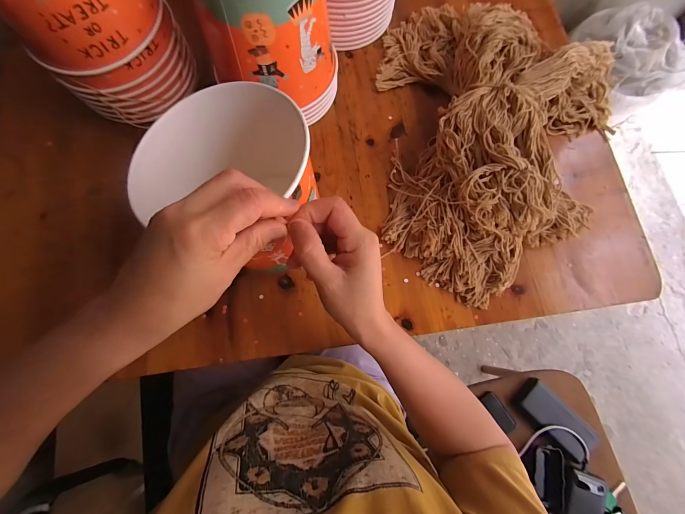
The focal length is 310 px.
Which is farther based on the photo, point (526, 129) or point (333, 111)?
point (333, 111)

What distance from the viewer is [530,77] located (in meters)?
0.386

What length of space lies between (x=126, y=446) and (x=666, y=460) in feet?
4.984

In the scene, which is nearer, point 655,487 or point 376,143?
point 376,143

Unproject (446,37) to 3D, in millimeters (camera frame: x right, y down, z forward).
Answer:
(153, -321, 454)

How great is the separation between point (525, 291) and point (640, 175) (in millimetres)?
1285

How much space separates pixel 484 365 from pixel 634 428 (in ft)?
1.681

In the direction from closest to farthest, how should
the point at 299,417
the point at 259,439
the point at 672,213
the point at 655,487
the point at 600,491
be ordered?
the point at 259,439, the point at 299,417, the point at 600,491, the point at 655,487, the point at 672,213

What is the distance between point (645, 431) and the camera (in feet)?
3.290

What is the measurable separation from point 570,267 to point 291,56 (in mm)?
421

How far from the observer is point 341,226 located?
235 millimetres

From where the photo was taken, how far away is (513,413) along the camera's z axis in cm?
61.3

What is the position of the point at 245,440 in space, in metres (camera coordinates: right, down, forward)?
(-0.090, 0.171, 0.288)

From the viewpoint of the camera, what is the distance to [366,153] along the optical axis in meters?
0.431

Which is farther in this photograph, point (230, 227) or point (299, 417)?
point (299, 417)

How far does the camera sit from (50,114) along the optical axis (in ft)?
1.394

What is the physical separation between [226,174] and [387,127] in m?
0.297

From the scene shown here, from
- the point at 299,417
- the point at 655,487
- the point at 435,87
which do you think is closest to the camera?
the point at 299,417

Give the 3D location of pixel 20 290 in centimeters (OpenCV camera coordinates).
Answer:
(-39.1, 4.0, 37.7)

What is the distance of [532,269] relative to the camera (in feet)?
1.301

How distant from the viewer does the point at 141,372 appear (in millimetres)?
363

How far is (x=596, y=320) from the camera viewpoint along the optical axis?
3.483 ft

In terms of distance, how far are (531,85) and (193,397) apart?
2.121 feet
